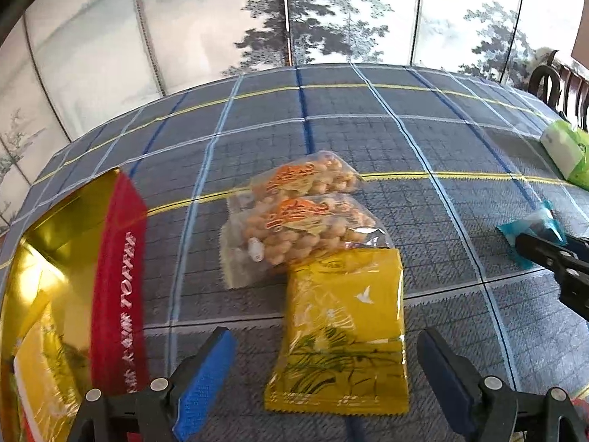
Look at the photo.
With a horizontal ruler's zero at the left edge of the photo, which has the larger reading, the blue packet at pixel (541, 225) or the yellow packet at pixel (342, 350)? Answer in JSON.
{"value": "the blue packet"}
Counting the yellow packet at pixel (342, 350) and the blue packet at pixel (541, 225), how many lie further left in the image than the blue packet at pixel (541, 225): none or one? Answer in JSON.
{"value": "one"}
